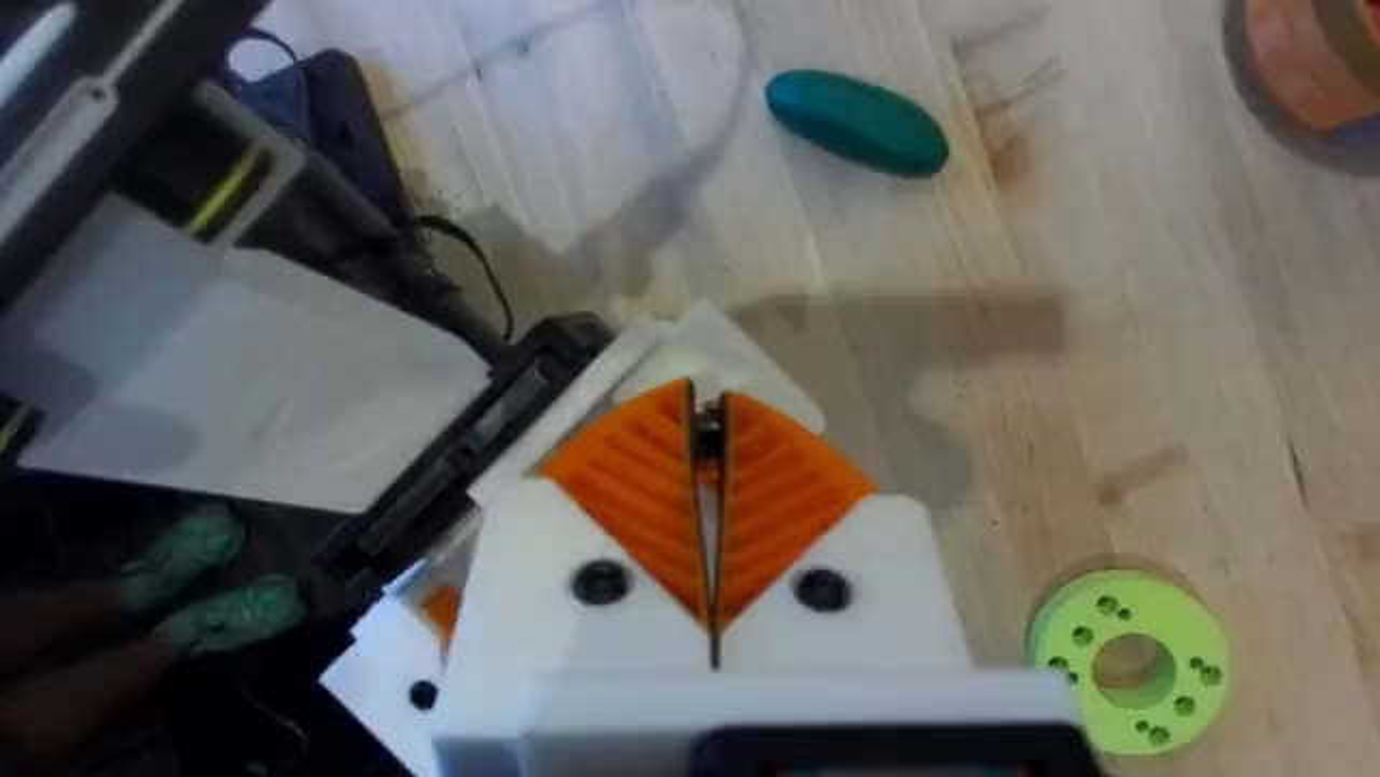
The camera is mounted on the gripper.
What's your best estimate of how long the vegetable is?

Probably 91 mm.

How far away does the vegetable sit from the point where this was shot?

The vegetable sits about 364 mm away.

What gripper opening do I need for the vegetable?

roughly 35 mm

